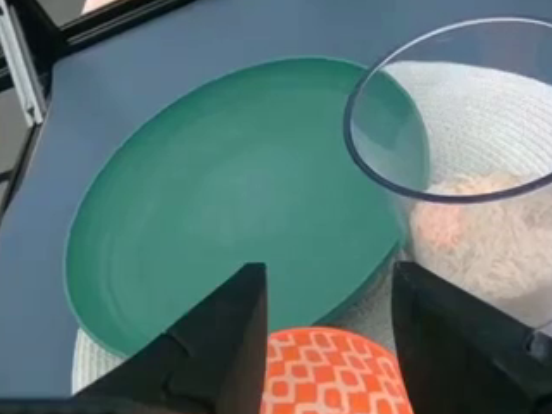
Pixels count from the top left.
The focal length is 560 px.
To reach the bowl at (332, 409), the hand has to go right.
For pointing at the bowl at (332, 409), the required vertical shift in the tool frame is down.
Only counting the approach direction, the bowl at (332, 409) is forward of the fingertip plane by 8.8 centimeters.
